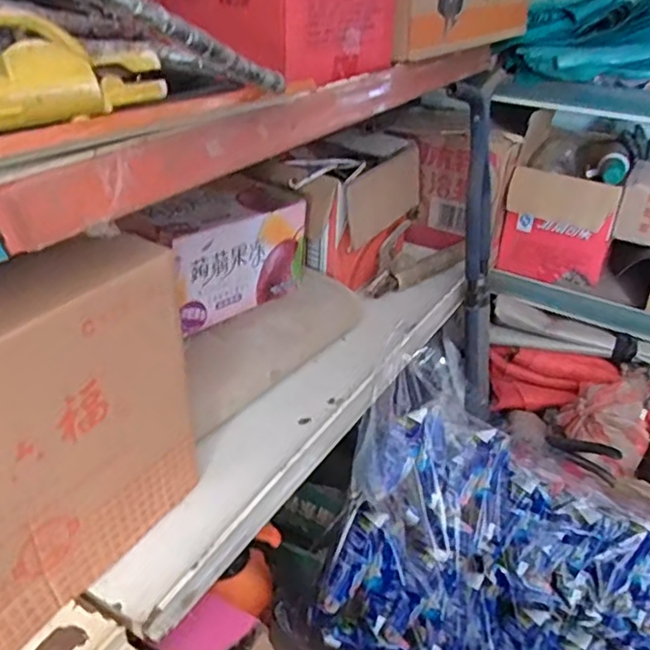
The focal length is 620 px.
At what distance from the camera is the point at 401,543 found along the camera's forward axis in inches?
30.70

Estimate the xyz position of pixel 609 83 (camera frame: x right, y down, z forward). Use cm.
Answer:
(50.8, -43.1, 108.5)

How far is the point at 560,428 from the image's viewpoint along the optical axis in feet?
3.525

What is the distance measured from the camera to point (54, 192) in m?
0.402

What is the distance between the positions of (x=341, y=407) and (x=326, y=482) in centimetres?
19.7

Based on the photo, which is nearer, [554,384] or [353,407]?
[353,407]

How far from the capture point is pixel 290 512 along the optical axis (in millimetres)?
974

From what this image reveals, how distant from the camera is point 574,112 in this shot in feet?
3.879

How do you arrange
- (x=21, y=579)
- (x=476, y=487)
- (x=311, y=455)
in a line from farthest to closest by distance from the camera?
1. (x=476, y=487)
2. (x=311, y=455)
3. (x=21, y=579)

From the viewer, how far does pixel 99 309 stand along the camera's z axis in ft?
1.603

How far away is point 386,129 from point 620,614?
878 millimetres

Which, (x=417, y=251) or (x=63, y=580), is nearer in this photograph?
(x=63, y=580)

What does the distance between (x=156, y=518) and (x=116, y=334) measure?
225 mm

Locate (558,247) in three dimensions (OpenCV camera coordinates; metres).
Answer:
(0.474, -0.157, 1.231)

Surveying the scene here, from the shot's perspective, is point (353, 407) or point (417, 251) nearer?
point (353, 407)

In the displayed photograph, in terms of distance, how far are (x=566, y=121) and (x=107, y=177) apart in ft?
3.619

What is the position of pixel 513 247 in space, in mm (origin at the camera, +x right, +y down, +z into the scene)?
(394, -162, 1277)

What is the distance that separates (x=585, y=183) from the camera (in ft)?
3.710

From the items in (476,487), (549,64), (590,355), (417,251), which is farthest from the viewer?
(417,251)

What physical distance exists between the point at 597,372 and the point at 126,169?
989 millimetres

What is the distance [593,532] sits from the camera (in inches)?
32.44

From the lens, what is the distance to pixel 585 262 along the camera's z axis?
48.30 inches

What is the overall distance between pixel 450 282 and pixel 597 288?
13.24 inches
